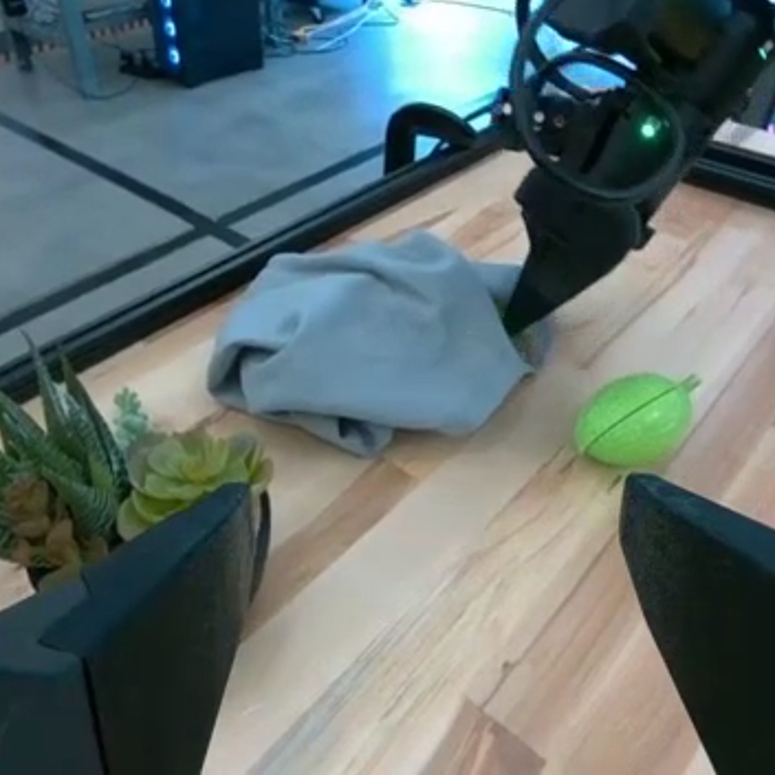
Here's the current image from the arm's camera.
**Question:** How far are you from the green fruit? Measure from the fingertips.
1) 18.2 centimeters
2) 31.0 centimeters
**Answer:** 2) 31.0 centimeters

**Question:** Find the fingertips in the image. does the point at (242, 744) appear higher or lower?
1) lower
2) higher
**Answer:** 1) lower

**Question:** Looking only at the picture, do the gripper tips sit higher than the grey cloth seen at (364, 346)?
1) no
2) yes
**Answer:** 1) no

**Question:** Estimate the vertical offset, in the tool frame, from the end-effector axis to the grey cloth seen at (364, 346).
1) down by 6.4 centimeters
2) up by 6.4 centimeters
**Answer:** 1) down by 6.4 centimeters

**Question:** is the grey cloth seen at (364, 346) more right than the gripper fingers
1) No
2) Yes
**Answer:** 1) No

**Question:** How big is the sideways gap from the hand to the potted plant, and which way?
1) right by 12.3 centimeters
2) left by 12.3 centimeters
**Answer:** 2) left by 12.3 centimeters

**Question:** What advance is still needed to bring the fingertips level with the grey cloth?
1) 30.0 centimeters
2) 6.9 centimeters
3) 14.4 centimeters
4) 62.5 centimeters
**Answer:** 1) 30.0 centimeters

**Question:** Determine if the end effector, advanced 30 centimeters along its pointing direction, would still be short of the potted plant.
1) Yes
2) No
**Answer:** 2) No

